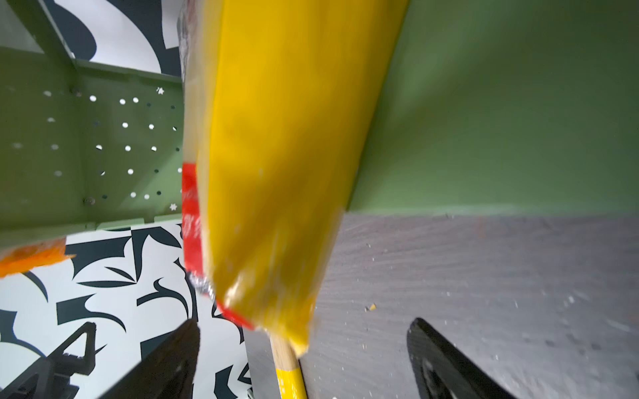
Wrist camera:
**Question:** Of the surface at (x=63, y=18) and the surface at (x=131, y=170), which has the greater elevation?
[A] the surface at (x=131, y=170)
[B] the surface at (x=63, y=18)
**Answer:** [B]

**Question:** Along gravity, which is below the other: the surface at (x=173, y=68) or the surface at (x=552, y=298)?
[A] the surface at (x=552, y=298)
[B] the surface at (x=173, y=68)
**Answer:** [A]

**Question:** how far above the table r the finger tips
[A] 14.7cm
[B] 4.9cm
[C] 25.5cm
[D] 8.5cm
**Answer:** [A]

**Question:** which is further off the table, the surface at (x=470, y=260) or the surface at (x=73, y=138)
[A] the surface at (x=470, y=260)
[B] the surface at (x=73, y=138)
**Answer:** [B]

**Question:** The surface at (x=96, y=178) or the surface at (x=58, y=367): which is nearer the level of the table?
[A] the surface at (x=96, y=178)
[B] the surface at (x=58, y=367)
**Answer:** [A]

